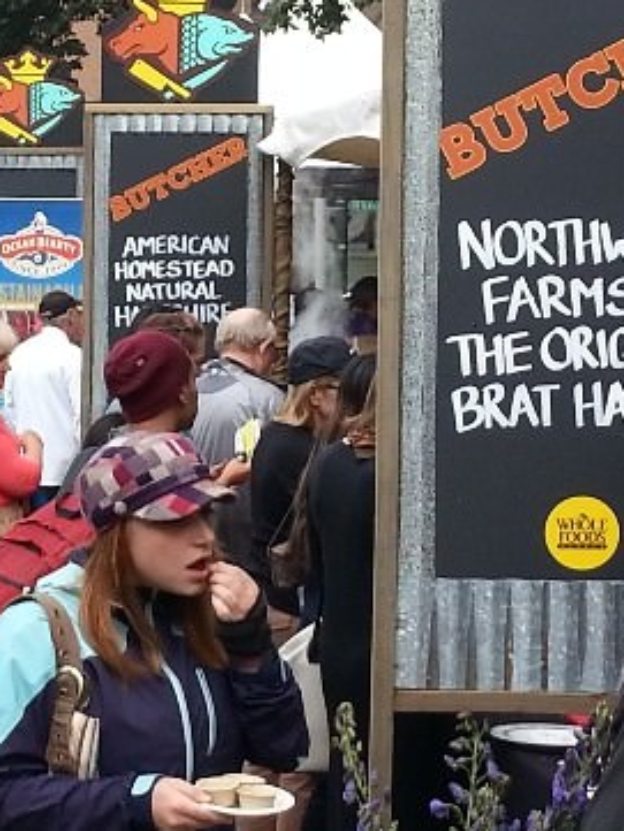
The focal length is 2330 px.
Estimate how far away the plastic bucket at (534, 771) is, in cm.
545.3
